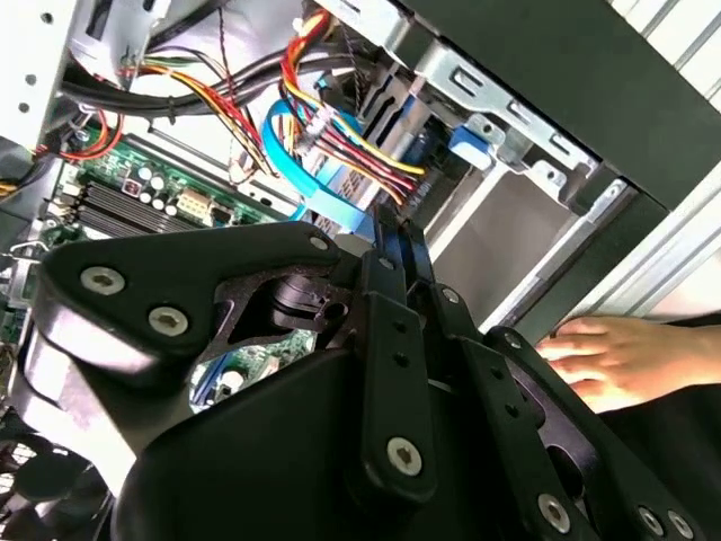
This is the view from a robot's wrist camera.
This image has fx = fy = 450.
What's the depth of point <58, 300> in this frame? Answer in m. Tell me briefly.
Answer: About 0.064 metres from the camera.
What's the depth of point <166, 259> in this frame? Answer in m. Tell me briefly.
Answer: About 0.081 metres from the camera.
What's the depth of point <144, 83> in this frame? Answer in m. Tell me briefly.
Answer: About 0.277 metres from the camera.
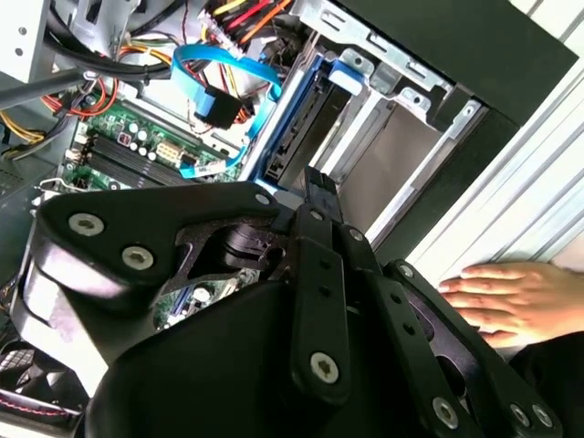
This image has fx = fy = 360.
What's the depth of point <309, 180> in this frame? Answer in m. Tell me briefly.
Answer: About 0.152 metres from the camera.
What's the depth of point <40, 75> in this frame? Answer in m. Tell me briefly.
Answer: About 0.245 metres from the camera.
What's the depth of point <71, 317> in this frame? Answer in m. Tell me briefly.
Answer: About 0.067 metres from the camera.
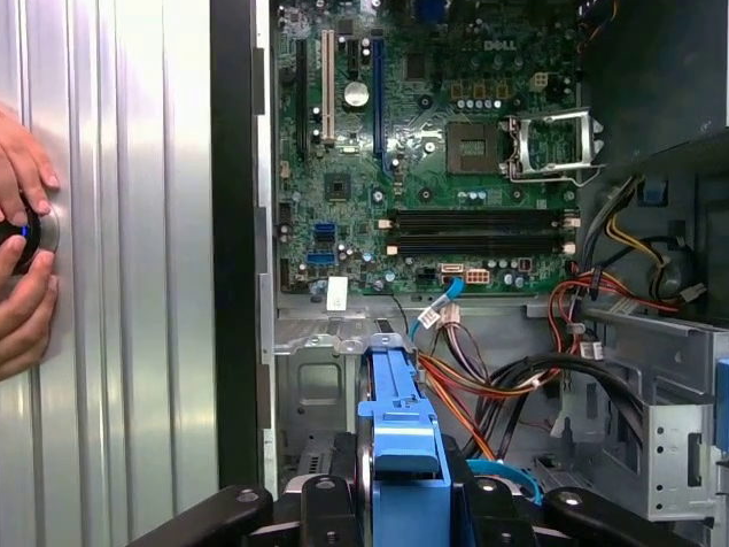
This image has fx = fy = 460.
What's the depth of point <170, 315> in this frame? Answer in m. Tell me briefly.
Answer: About 0.387 metres from the camera.
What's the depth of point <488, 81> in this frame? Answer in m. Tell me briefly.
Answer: About 0.370 metres from the camera.
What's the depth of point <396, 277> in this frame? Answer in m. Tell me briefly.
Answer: About 0.373 metres from the camera.
